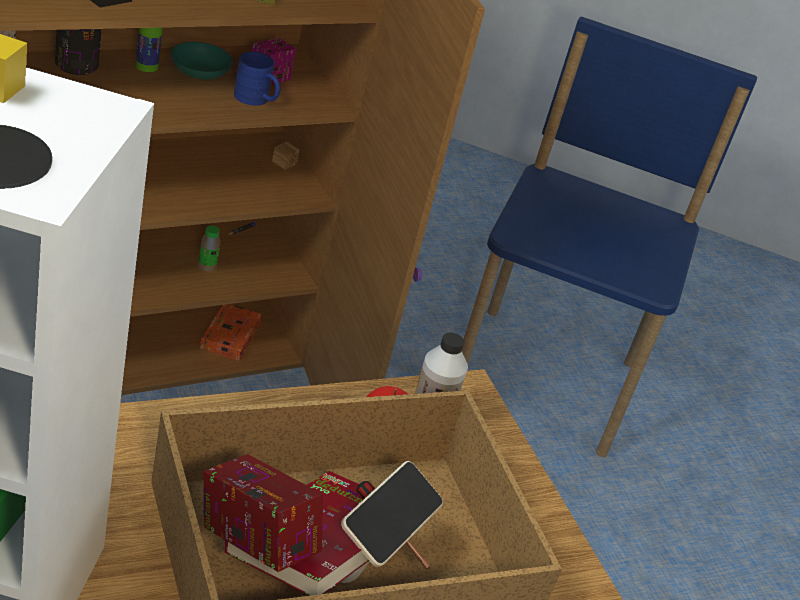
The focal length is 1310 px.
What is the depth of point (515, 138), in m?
4.079
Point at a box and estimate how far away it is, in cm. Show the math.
Pixel: (263, 511)
Edges: (203, 481), (321, 543)
Size in the image = sqrt((321 - 203)**2 + (543 - 481)**2) = 133 px
Physical size ~ 15.0 cm
Depth = focal length * physical size / size in the image = 1310 * 15.0 / 133 = 147.7 cm
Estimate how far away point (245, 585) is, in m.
1.510
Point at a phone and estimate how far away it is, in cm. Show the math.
Pixel: (392, 513)
Edges: (372, 491), (412, 535)
Size in the image = sqrt((412 - 372)**2 + (535 - 491)**2) = 59 px
Physical size ~ 7.0 cm
Depth = focal length * physical size / size in the image = 1310 * 7.0 / 59 = 155.4 cm
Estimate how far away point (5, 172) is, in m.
1.027
